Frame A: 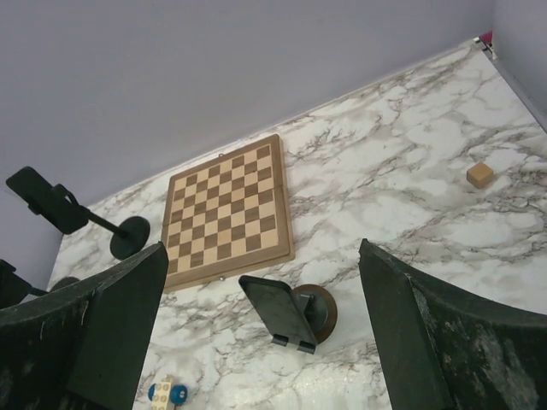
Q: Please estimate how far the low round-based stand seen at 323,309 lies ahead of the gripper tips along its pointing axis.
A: About 12.5 cm
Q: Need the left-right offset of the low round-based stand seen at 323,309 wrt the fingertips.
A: Right: 7.9 cm
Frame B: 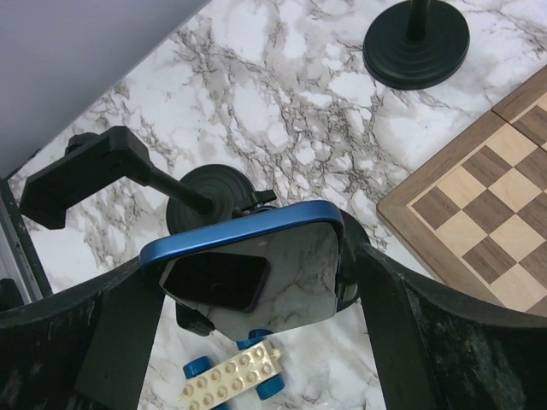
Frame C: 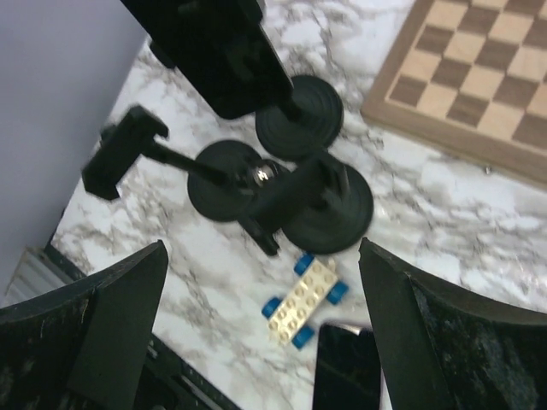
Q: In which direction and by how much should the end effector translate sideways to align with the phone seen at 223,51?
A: Left: 3.1 cm
